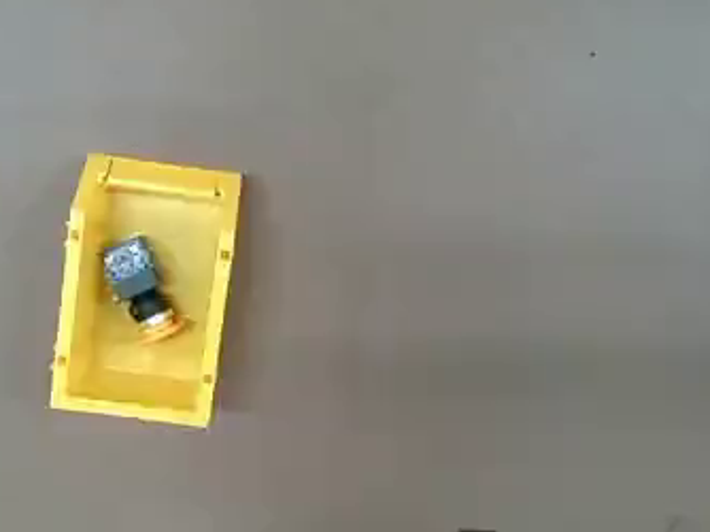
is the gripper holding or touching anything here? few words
nothing that can be seen
Give the depth of the spot at <132, 271> relative to the camera.
about 59.7 cm
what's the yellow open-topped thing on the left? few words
a plastic parts bin
Depth estimate for the yellow bin at <141, 384>, please.
about 61.8 cm
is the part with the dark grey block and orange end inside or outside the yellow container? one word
inside
So how far is the point at <137, 467> from the spot at <132, 271>?
about 16.9 cm
Please report the distance between the lens and the point at <137, 467>.
about 65.2 cm
